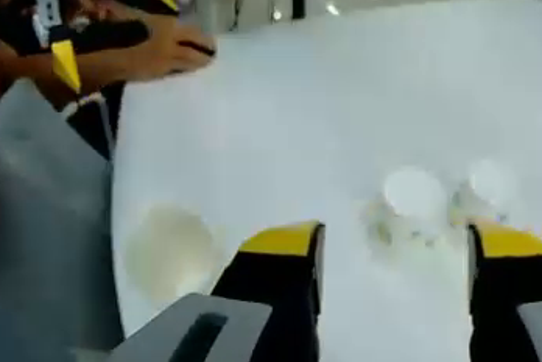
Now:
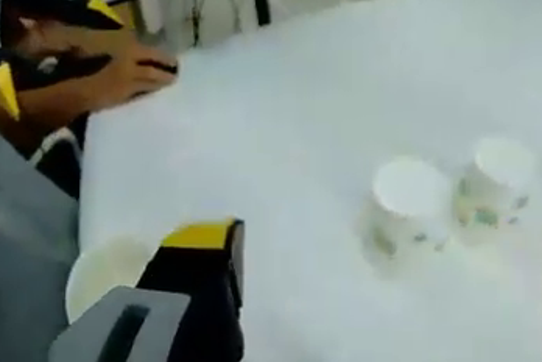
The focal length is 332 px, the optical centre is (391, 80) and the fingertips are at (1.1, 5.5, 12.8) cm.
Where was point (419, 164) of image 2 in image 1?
[422, 174]
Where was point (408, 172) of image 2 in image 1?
[412, 179]
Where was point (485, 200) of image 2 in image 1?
[473, 212]
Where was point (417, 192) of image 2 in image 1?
[416, 198]
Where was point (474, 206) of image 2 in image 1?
[464, 215]
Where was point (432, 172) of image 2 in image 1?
[433, 183]
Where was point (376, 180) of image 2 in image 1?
[385, 184]
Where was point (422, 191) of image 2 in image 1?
[422, 197]
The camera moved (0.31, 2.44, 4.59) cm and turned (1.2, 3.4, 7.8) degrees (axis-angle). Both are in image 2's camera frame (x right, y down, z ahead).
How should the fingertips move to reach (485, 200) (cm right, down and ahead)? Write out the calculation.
Match in image 1: (473, 212)
Lens distortion: too large to triangulate
Estimated depth ≈ 21.7 cm
Right of the camera ≈ 6.6 cm
Down from the camera ≈ 8.4 cm
Offset = (right, down, depth) − fingertips = (6.6, 8.4, 21.7) − (1.1, 5.5, 12.8) = (5.5, 2.9, 8.9) cm
Between the fingers? no
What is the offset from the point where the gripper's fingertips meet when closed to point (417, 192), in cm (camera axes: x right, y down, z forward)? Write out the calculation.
Match in image 1: (416, 198)
Lens distortion: too large to triangulate
Estimated depth ≈ 20.2 cm
Right of the camera ≈ 1.6 cm
Down from the camera ≈ 7.1 cm
Offset = (right, down, depth) − fingertips = (1.6, 7.1, 20.2) − (1.1, 5.5, 12.8) = (0.5, 1.6, 7.4) cm
Between the fingers? no
